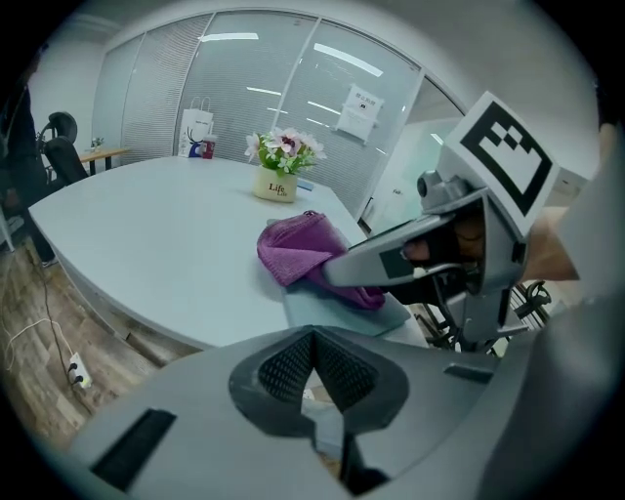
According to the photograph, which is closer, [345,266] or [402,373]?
[402,373]

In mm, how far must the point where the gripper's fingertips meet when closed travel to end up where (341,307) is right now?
45

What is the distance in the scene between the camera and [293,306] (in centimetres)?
13.3

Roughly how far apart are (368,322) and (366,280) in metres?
0.07

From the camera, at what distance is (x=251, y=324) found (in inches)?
4.31

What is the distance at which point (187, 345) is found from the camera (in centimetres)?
8.4

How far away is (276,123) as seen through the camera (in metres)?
1.07

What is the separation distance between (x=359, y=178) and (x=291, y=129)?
1.26 meters

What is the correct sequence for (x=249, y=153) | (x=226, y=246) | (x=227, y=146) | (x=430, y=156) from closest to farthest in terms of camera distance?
(x=226, y=246), (x=249, y=153), (x=227, y=146), (x=430, y=156)

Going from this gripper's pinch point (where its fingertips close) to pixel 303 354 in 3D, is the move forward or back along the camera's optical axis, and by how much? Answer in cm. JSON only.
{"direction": "back", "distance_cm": 2.7}

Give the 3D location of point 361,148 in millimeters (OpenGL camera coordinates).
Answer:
(474, 977, -1201)

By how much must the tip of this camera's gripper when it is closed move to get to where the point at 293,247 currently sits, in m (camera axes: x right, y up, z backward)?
(-0.025, 0.057, -0.024)

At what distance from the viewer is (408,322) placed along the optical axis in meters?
0.17

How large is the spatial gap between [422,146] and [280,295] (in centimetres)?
258.1

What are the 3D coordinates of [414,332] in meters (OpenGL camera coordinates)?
(0.132, -0.105, -0.153)

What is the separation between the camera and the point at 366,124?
1.07 meters

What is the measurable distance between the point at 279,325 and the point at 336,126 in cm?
157.1

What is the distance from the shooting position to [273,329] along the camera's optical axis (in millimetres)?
112

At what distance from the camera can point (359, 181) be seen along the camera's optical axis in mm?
1367

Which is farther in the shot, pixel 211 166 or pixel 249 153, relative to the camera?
pixel 211 166

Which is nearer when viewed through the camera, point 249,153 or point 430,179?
point 430,179

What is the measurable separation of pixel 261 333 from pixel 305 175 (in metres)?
1.48

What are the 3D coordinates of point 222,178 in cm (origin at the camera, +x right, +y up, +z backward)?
(-30.2, 24.6, -42.1)

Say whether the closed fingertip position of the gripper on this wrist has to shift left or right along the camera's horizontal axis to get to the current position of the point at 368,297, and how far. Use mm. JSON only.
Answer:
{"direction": "right", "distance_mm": 49}

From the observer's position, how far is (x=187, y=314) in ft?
0.30

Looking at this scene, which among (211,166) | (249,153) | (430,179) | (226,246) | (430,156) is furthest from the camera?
(430,156)

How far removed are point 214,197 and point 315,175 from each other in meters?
1.26
